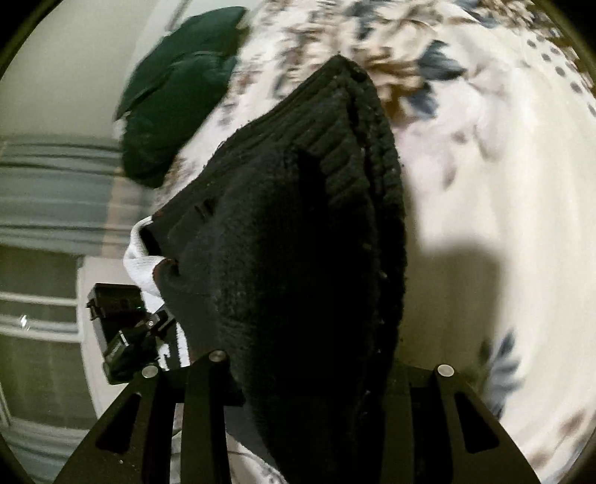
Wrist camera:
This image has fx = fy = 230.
what is distance of point (268, 373) to the camera
Measure in inches.
2.7
Which of point (425, 312) or point (265, 310) is the shorter distance from the camera?
point (265, 310)
How much distance separates the camera from point (482, 165), in inches?
4.6
Distance of point (452, 112) from the lens, in inches?
5.1
Give me the direct distance from point (265, 107) to point (265, 310). Measure in inches.
15.4
Guess how far point (265, 107) is from the lens. Measure in inches.
13.6
depth of point (411, 274)
Measure in inches.
6.4
